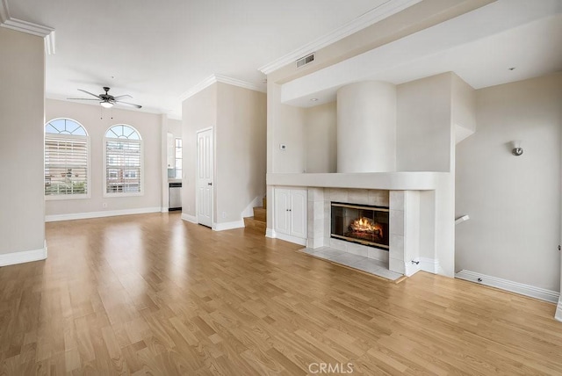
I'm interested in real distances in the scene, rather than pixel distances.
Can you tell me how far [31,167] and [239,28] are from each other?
11.6ft

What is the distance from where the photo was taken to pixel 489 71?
3.41 metres

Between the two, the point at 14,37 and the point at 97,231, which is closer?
the point at 14,37

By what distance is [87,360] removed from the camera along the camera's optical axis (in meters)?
1.67

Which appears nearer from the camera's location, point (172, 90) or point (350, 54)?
point (350, 54)

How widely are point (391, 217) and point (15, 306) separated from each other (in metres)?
3.95

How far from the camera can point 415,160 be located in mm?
3779

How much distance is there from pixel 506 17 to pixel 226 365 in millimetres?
3781

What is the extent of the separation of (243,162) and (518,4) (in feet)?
16.0

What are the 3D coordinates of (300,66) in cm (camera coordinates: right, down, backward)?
(33, -202, -436)

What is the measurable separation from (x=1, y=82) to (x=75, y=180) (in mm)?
4408

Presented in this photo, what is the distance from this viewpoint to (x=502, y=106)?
3.87 m

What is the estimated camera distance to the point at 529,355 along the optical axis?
1.74 m

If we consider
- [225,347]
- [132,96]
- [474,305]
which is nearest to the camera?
[225,347]

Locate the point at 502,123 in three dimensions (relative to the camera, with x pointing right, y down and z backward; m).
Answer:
(3.29, -0.96, -3.89)

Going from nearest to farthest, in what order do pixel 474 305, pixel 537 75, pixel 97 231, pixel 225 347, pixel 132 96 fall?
pixel 225 347
pixel 474 305
pixel 537 75
pixel 97 231
pixel 132 96

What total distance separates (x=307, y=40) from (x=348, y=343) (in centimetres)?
399

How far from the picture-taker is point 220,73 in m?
5.44

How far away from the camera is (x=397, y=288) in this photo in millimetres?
2787

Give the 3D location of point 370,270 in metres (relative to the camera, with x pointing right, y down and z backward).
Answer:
(1.11, 1.02, -3.27)

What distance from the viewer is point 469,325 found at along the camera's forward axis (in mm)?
2082

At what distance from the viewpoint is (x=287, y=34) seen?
3.87m

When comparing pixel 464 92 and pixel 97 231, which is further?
pixel 97 231
